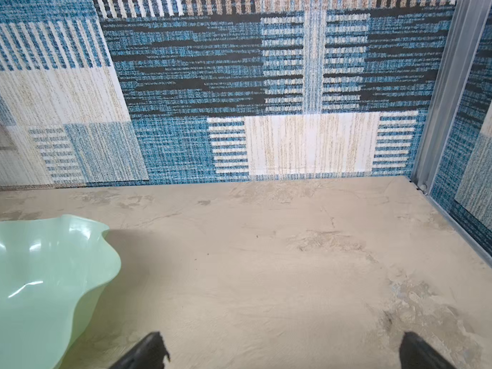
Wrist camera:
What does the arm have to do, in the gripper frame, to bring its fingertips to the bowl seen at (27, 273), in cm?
27.0 cm to the left, then 8.4 cm down, then 14.3 cm forward.
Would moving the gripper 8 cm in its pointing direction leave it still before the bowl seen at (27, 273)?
Yes.
